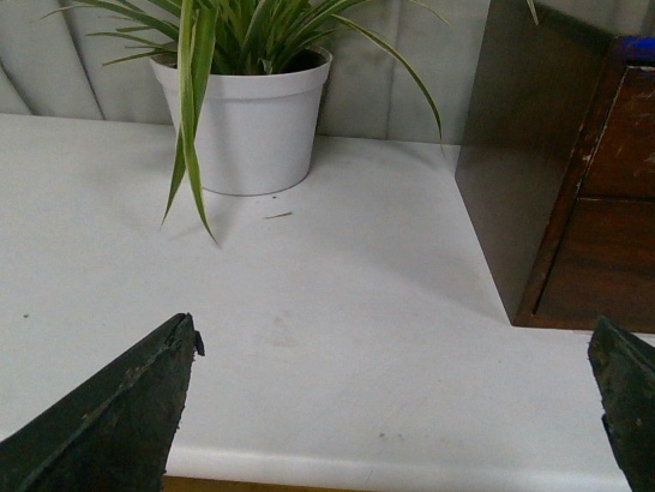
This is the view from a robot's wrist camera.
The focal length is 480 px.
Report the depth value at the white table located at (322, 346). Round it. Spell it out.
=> thirty-four centimetres
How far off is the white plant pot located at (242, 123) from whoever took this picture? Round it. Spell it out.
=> forty-six centimetres
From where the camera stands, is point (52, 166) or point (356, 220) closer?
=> point (356, 220)
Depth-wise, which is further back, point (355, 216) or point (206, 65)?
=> point (355, 216)
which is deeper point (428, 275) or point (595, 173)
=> point (428, 275)
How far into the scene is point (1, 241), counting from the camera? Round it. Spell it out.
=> forty-four centimetres
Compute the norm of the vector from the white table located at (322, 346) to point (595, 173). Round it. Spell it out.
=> twenty-one centimetres
